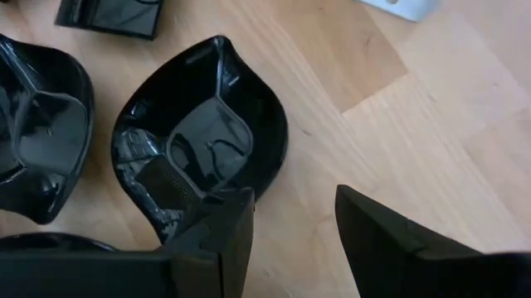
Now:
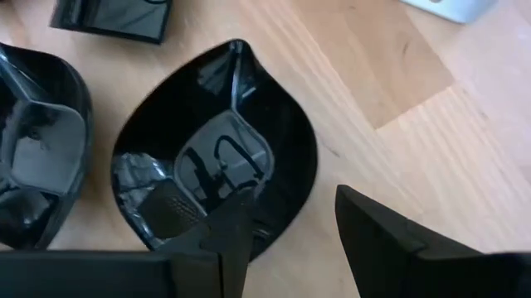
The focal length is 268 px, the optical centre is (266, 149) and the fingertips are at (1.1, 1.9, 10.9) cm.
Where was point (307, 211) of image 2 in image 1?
[279, 182]
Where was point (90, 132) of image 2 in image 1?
[91, 117]
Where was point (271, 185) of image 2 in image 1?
[250, 161]
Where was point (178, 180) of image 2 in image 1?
[170, 157]
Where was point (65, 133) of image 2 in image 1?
[68, 119]
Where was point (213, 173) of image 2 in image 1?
[200, 152]
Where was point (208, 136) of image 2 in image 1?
[197, 119]
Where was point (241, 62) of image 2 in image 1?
[224, 55]
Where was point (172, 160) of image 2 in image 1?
[164, 139]
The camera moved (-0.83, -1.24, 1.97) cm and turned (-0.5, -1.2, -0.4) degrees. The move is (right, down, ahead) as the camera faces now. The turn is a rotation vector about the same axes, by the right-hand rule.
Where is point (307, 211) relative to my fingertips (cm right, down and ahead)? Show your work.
In image 1: (279, 182)
Lens distortion: small
With the camera's turn undone = (279, 182) rotated by (0.5, 1.2, 0.4) degrees = (284, 180)
Parallax in y = 180 − 211 = -31 px
Pixels from centre = 180 − 149 = 31 px
Depth = (focal length × move down − pixels from centre × move ahead) ÷ parallax = (268 × (-1.24) − 31 × 1.97) ÷ (-31) = (-332.32 − 61.07) ÷ (-31) = -393.39 ÷ (-31) = 12.7 cm
Right of the camera = (x − centre x) × depth ÷ focal length = (307 − 266) × 12.7 ÷ 268 = 1.9 cm
Down from the camera = (y − centre y) × depth ÷ focal length = (211 − 149) × 12.7 ÷ 268 = 2.9 cm
From the fingertips = (right, down, depth) − fingertips = (1.9, 2.9, 12.7) − (1.1, 1.9, 10.9) = (0.8, 1.0, 1.8) cm
Between the fingers? maybe
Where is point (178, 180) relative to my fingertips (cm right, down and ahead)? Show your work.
In image 1: (170, 157)
Lens distortion: small
With the camera's turn undone = (170, 157) rotated by (0.5, 1.2, 0.4) degrees = (176, 154)
Parallax in y = 154 − 180 = -26 px
Pixels from centre = 154 − 149 = 5 px
Depth = (focal length × move down − pixels from centre × move ahead) ÷ parallax = (268 × (-1.24) − 5 × 1.97) ÷ (-26) = (-332.32 − 9.85) ÷ (-26) = -342.17 ÷ (-26) = 13.2 cm
Right of the camera = (x − centre x) × depth ÷ focal length = (178 − 266) × 13.2 ÷ 268 = -4.3 cm
Down from the camera = (y − centre y) × depth ÷ focal length = (180 − 149) × 13.2 ÷ 268 = 1.5 cm
From the fingertips = (right, down, depth) − fingertips = (-4.3, 1.5, 13.2) − (1.1, 1.9, 10.9) = (-5.4, -0.4, 2.3) cm
Between the fingers? no
